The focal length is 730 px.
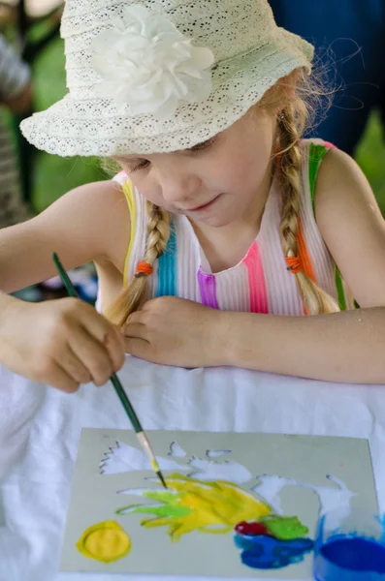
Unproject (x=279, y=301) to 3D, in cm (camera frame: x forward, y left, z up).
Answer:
(104, -12, -2)

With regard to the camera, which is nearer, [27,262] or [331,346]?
[331,346]

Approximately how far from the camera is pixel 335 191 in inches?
39.8

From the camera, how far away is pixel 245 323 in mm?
838

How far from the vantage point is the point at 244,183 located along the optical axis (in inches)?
33.5

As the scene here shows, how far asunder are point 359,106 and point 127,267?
681mm

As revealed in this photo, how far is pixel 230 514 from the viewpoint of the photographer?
0.61 m

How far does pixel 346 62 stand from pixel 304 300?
62 cm

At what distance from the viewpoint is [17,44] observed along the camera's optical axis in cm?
171

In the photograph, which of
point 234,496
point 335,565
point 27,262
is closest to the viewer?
point 335,565

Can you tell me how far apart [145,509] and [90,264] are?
4.22 feet

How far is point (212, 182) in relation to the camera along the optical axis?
32.4 inches

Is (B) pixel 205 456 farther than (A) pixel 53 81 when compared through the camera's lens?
No

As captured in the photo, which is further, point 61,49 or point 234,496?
point 61,49

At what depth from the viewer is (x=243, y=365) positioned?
81 centimetres

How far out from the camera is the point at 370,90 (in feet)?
4.79

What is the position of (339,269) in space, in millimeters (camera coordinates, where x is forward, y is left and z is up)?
(1022, -208, 29)

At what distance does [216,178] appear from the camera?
82cm

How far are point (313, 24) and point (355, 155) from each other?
1.03 ft

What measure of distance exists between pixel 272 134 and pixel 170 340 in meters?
0.31

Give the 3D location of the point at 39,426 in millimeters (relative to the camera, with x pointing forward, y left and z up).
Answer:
(726, 153, -136)

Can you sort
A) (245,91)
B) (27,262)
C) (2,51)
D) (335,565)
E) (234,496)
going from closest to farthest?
(335,565)
(234,496)
(245,91)
(27,262)
(2,51)
